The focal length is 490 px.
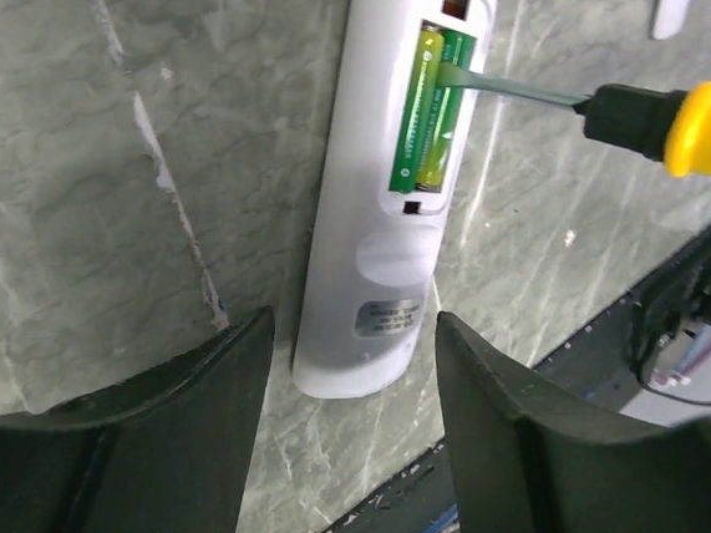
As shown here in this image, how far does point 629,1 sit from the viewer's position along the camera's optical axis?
0.200m

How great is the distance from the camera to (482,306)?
8.71 inches

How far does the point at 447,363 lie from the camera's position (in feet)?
0.397

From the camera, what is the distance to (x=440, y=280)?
0.644ft

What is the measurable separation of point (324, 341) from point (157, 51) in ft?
0.306

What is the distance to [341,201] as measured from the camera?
0.138m

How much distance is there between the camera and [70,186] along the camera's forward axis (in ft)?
0.359

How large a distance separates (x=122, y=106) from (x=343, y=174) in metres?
0.057

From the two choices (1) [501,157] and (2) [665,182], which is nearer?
(1) [501,157]

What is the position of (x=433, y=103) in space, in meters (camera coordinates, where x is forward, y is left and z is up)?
(0.133, -0.022, 0.045)

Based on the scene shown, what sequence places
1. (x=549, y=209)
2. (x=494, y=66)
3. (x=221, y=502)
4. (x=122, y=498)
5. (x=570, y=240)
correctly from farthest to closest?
(x=570, y=240)
(x=549, y=209)
(x=494, y=66)
(x=221, y=502)
(x=122, y=498)

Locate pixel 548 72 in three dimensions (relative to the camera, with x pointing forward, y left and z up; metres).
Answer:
(0.187, -0.076, 0.076)

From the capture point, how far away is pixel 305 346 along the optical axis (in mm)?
160

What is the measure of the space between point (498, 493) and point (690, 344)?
452 mm

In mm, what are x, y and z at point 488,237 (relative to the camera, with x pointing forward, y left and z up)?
(204, -56, 12)

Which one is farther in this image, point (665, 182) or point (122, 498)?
point (665, 182)

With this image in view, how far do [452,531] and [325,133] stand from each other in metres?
0.244

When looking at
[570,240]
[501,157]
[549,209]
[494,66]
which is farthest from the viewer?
[570,240]

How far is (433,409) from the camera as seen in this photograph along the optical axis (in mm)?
230

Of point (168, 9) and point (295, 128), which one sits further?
point (295, 128)

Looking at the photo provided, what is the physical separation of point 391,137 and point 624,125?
0.058 meters

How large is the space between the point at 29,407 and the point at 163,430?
0.072 meters

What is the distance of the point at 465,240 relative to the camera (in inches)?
7.73
